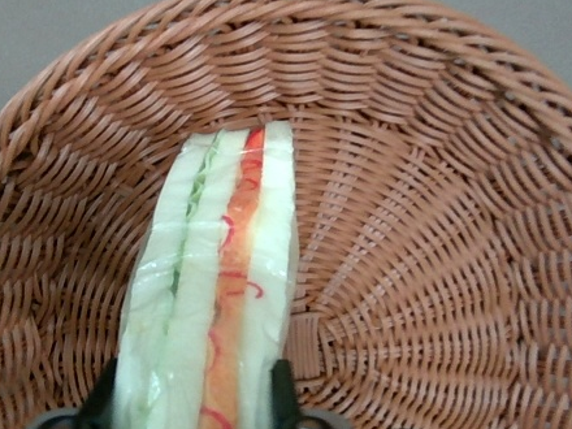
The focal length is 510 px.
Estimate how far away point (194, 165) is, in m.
0.201
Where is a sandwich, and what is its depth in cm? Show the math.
Pixel: (212, 308)
Opposite edges: (123, 315), (285, 335)
Apparent size = sqrt((285 - 123)^2 + (335 - 315)^2) = 163 px
Physical size ≈ 5.1 cm
Depth = focal length * physical size / apparent size = 510 * 5.1 / 163 = 16.0 cm
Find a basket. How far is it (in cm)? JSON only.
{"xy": [443, 230], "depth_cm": 22.7}
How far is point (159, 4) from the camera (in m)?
0.172
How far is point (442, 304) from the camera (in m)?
0.230
